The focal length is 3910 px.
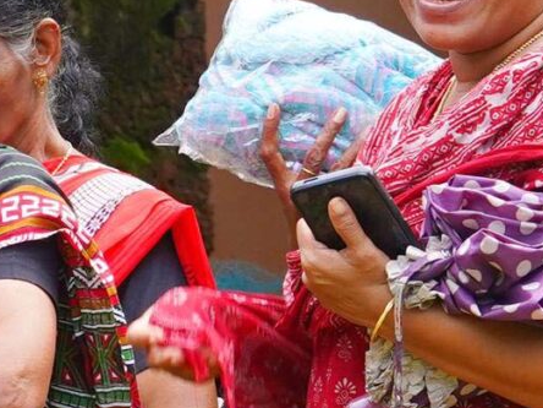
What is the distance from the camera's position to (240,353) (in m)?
5.49

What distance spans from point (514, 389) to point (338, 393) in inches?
19.9

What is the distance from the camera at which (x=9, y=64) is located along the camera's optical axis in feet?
23.0

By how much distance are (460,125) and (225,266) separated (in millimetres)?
5919

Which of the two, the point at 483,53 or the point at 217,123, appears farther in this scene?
the point at 217,123

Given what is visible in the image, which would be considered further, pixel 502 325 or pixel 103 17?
pixel 103 17

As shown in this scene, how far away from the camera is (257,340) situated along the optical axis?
552 centimetres

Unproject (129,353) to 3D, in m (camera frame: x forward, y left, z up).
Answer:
(5.65, 0.21, -0.22)

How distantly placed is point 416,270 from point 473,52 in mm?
571

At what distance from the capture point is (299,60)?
22.2ft

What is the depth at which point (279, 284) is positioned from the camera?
35.6 feet

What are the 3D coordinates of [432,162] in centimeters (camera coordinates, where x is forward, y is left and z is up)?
(504, -21, 5)

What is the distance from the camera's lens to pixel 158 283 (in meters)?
6.46

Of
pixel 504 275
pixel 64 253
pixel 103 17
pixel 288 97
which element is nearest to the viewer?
pixel 504 275

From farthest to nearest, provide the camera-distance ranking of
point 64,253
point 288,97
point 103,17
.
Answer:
point 103,17 → point 288,97 → point 64,253

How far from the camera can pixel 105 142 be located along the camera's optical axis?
32.3 ft

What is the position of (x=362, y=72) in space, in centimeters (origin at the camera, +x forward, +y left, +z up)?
(668, -16, 22)

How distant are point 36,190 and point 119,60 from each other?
14.2 feet

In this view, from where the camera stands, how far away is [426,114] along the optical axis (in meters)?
5.47

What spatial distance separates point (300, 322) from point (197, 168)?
15.2 ft

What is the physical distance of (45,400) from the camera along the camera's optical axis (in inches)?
215

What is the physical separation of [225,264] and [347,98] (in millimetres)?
4316
